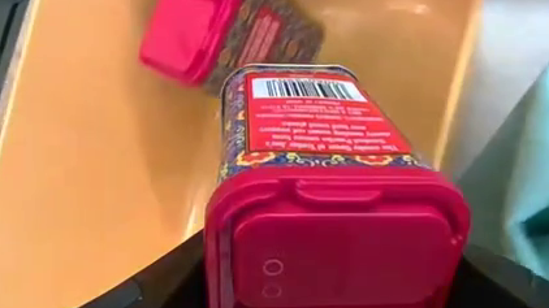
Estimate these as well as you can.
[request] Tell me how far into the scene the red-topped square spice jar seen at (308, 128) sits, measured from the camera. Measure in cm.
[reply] approx. 9.0 centimetres
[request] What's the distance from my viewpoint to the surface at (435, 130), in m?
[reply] approx. 0.203 metres
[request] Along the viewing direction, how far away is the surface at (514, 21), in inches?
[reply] approx. 7.7 inches
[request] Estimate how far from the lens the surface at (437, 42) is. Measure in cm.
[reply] approx. 20.8 centimetres
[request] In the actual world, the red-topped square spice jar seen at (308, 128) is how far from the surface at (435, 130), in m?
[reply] approx. 0.134 metres
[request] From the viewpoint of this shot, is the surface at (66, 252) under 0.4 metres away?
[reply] yes
